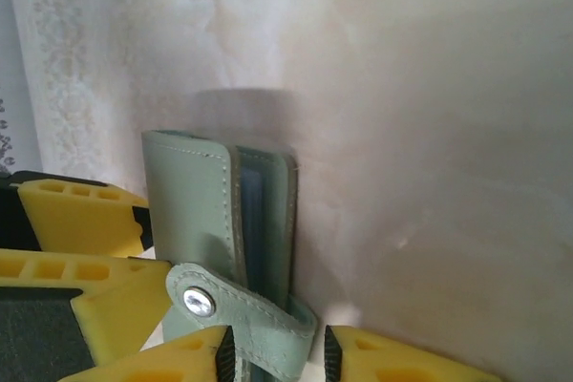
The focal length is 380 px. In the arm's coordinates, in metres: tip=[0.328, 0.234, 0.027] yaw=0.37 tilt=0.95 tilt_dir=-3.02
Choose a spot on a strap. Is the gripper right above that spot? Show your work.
Strap: pixel (249, 323)
Spot straight below the gripper: (296, 337)
Error right in the picture ≈ -0.013 m
Error up in the picture ≈ 0.000 m
Picture right, in the arm's axes = (cos(yaw), sin(yaw)) = (cos(0.37), sin(0.37)) = (0.932, 0.362)
Picture up, in the arm's axes = (-sin(yaw), cos(yaw)) = (-0.362, 0.932)
Move = error right × picture right + error up × picture up = -0.013 × (0.932, 0.362) + 0.000 × (-0.362, 0.932) = (-0.012, -0.005) m
Target = tip + move = (0.328, 0.234) + (-0.012, -0.005) = (0.316, 0.229) m
Length of the move = √((-0.012)² + (-0.005)²) = 0.013 m
Lined up (within 0.02 m)? 0.013 < 0.02, so yes
